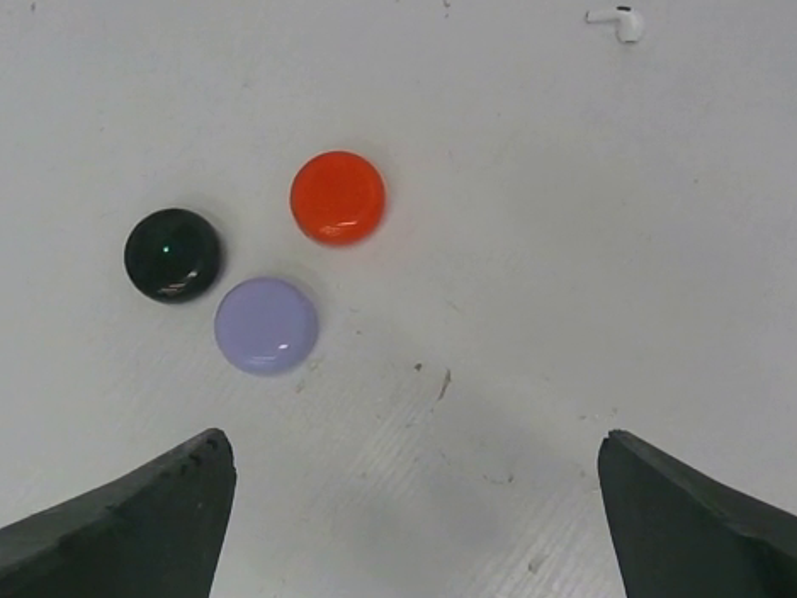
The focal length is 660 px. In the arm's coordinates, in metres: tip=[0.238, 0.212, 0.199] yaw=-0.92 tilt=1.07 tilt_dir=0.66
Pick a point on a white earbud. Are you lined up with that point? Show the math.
White earbud: pixel (627, 19)
Spot straight below the gripper: (428, 469)
Gap right in the picture ≈ 0.108 m
Gap up in the picture ≈ 0.243 m
Picture right, in the arm's axes = (cos(yaw), sin(yaw)) = (cos(-0.92), sin(-0.92)) = (0.606, -0.796)
Picture up, in the arm's axes = (-sin(yaw), cos(yaw)) = (0.796, 0.606)
Move = gap right * picture right + gap up * picture up = 0.108 * (0.606, -0.796) + 0.243 * (0.796, 0.606) = (0.259, 0.061) m
Target = tip + move = (0.238, 0.212) + (0.259, 0.061) = (0.497, 0.273) m
Length of the move = sqrt(0.259^2 + 0.061^2) = 0.266 m
Lined up (within 0.02 m)? 0.266 >= 0.02, so no
